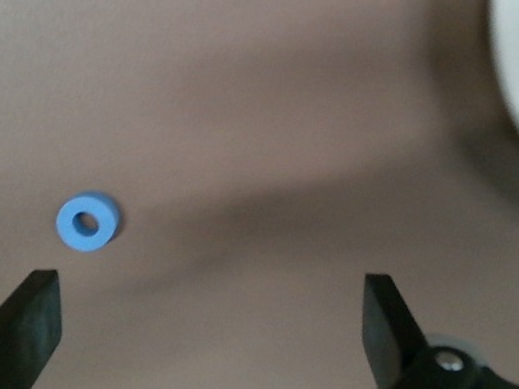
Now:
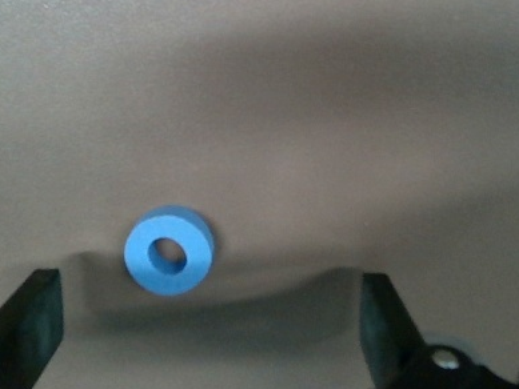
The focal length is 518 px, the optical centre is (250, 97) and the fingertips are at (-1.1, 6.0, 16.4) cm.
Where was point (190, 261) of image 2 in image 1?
[101, 227]
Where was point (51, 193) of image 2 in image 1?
[1, 191]
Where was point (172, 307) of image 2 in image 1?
[90, 258]
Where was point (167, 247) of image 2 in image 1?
[85, 218]
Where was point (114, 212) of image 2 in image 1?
[47, 198]
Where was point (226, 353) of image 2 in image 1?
[133, 288]
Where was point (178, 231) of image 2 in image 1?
[91, 207]
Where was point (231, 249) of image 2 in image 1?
[132, 216]
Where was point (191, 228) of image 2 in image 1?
[100, 204]
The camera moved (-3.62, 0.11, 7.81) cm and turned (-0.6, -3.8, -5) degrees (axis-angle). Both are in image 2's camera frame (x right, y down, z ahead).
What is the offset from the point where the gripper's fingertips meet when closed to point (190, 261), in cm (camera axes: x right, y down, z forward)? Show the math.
Match in image 1: (101, 227)
Lens distortion: small
Without the rotation = (101, 227) rotated by (0.6, 3.8, 5) degrees = (128, 207)
Shift in x = 128 - 190 = -62 px
Pixels from centre = 128 - 250 = -122 px
Depth = (focal length * move right - pixels from centre * move ahead) / shift = (518 * (-3.62) - (-122) * 7.81) / (-62) = (-1875.16 - (-952.82)) / (-62) = -922.34 / (-62) = 14.9 cm
Right of the camera = (x - centre x) * depth / focal length = (190 - 250) * 14.9 / 518 = -1.7 cm
Down from the camera = (y - centre y) * depth / focal length = (261 - 97) * 14.9 / 518 = 4.7 cm
From the fingertips = (right, down, depth) - fingertips = (-1.7, 4.7, 14.9) - (-1.1, 6.0, 16.4) = (-0.6, -1.3, -1.5) cm
Between the fingers? maybe
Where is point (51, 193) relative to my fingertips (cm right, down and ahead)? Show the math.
Match in image 1: (1, 191)
Lens distortion: small
Without the rotation = (1, 191) rotated by (0.6, 3.8, 5) degrees = (36, 163)
Shift in y = 163 - 193 = -30 px
Pixels from centre = 163 - 97 = 66 px
Depth = (focal length * move down - pixels from centre * move ahead) / shift = (518 * 0.11 - 66 * 7.81) / (-30) = (56.98 - 515.46) / (-30) = -458.48 / (-30) = 15.3 cm
Right of the camera = (x - centre x) * depth / focal length = (51 - 250) * 15.3 / 518 = -5.9 cm
Down from the camera = (y - centre y) * depth / focal length = (193 - 97) * 15.3 / 518 = 2.8 cm
From the fingertips = (right, down, depth) - fingertips = (-5.9, 2.8, 15.3) - (-1.1, 6.0, 16.4) = (-4.8, -3.2, -1.1) cm
Between the fingers? no
